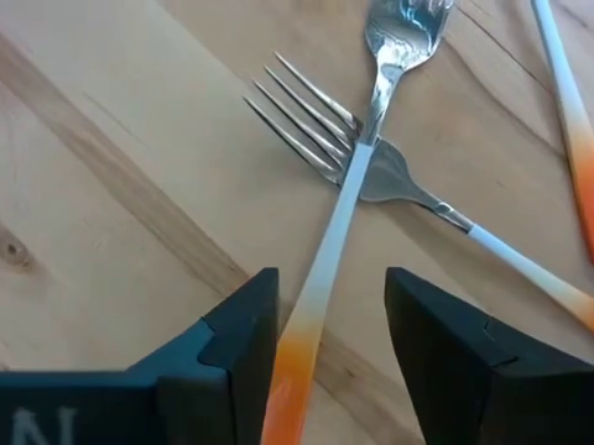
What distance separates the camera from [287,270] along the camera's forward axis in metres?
0.132

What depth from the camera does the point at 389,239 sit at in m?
0.133

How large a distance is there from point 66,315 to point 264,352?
0.284 ft

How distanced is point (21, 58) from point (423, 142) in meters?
0.141

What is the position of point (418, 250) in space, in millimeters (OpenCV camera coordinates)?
(40, 9, 132)

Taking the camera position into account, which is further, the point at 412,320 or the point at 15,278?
the point at 15,278

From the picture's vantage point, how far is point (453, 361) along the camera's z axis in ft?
0.234

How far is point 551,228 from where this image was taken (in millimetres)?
132

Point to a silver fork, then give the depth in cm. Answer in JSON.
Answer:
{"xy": [343, 203], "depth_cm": 13.4}

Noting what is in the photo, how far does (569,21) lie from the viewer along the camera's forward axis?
0.137 meters

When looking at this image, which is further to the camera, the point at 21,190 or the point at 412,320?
the point at 21,190

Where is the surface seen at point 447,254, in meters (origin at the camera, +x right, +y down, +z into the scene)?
(0.050, 0.010, 0.132)

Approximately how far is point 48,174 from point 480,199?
145 millimetres

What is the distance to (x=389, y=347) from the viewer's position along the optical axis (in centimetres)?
13.1

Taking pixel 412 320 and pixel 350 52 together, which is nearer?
pixel 412 320

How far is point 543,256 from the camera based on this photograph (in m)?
0.132

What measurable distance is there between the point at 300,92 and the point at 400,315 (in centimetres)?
8.2

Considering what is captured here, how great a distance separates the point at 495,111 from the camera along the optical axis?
13.5 cm
